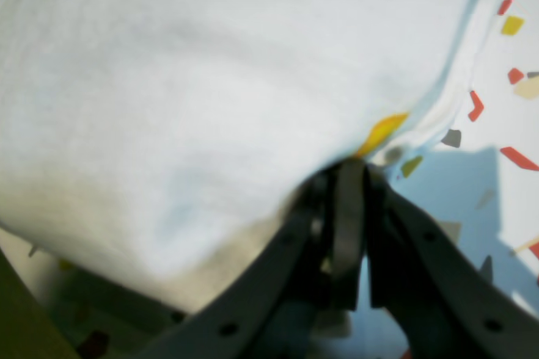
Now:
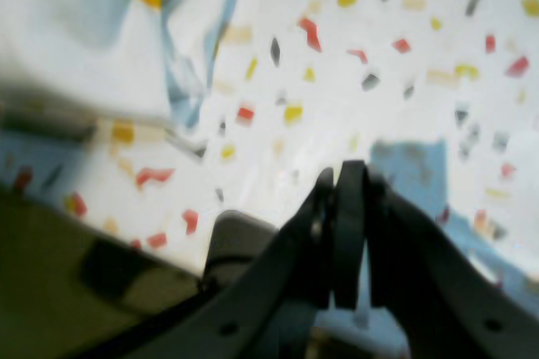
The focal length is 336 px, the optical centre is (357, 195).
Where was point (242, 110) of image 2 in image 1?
hidden
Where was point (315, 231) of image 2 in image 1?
on the gripper
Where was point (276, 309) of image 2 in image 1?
on the gripper
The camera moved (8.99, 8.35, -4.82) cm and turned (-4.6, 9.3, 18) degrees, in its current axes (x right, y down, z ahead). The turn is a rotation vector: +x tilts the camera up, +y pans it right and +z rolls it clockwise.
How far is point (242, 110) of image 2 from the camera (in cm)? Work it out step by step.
In image 1: hidden, so can't triangulate
Depth ≈ 20.8 cm
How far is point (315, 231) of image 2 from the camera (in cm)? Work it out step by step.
In image 1: it moves with the camera, so can't triangulate
Depth ≈ 8.6 cm
